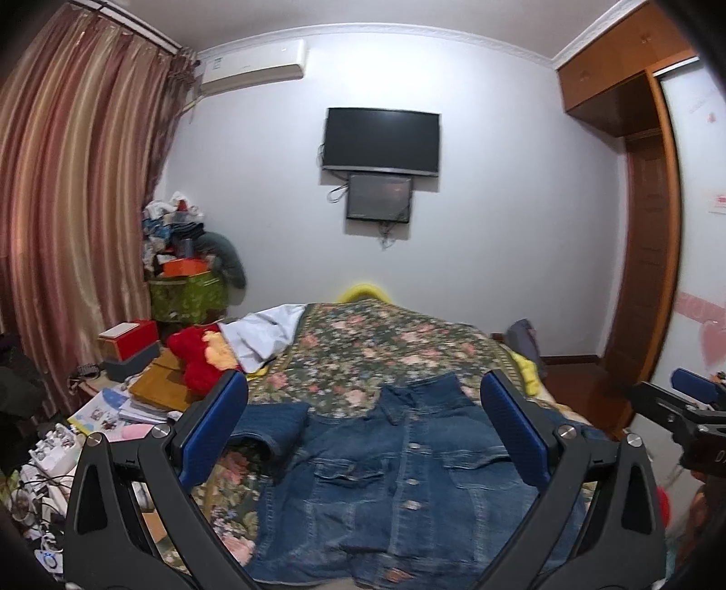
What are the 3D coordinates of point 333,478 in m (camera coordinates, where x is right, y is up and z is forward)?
(-0.051, -0.316, 0.399)

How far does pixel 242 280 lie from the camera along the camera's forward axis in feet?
6.04

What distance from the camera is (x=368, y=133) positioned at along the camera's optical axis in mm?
1570

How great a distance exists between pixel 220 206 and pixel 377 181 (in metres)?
1.14

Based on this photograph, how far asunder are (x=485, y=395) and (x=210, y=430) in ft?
0.35

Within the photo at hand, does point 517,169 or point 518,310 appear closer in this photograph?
point 517,169

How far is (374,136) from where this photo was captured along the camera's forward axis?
61.86 inches

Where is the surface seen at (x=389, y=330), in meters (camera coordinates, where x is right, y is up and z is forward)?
(0.096, -0.139, 1.011)

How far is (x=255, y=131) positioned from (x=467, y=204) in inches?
61.79

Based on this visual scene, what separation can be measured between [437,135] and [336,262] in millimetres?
1072

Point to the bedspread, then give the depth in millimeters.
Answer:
(372, 344), 933 millimeters

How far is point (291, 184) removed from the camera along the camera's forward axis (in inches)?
68.08

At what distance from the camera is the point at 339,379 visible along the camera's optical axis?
69.5cm

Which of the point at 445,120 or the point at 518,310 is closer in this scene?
the point at 445,120

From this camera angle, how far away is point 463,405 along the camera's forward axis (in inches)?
21.67

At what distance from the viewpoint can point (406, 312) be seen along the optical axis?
3.713 feet

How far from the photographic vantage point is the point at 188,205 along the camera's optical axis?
5.309 feet

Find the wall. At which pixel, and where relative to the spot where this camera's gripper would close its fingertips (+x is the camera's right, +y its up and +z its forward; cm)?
(499,181), offset (92.5, 79.2, 150.5)

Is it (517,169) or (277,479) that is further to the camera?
(517,169)
